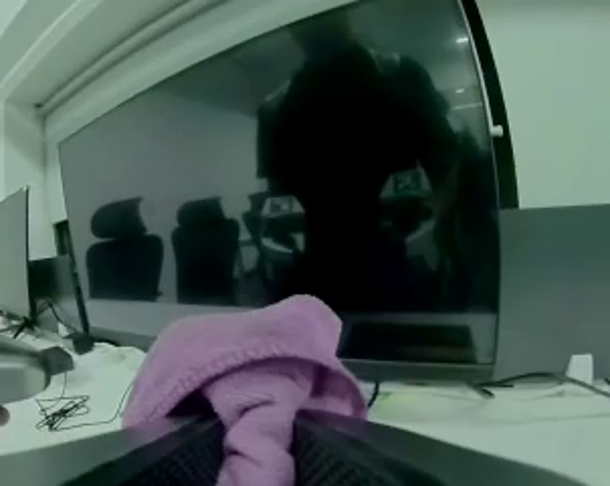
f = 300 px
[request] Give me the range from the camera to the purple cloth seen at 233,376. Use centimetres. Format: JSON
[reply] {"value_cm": 7.4}
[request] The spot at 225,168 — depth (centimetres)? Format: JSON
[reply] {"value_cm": 31.7}
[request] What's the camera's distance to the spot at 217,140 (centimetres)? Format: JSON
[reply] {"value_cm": 31.6}
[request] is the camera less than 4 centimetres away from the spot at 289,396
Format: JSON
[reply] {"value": false}
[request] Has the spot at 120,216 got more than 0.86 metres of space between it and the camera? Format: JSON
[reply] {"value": false}
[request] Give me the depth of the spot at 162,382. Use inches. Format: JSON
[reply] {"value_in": 2.9}
